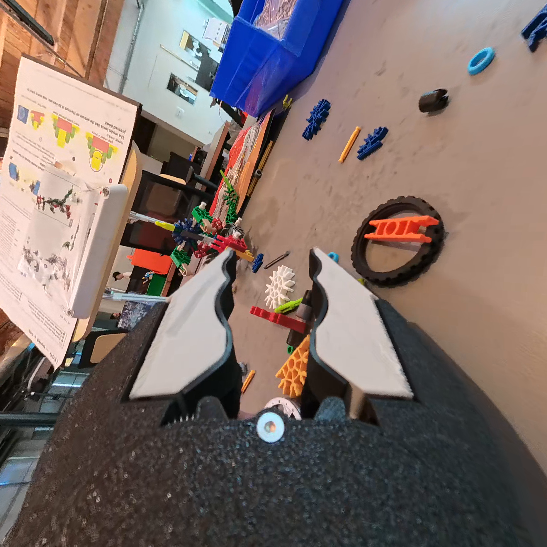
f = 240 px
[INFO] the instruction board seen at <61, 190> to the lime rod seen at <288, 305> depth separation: 7.4 inches
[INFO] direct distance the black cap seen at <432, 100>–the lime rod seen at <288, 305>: 5.6 inches
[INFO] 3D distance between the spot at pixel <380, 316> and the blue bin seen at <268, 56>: 14.0 inches
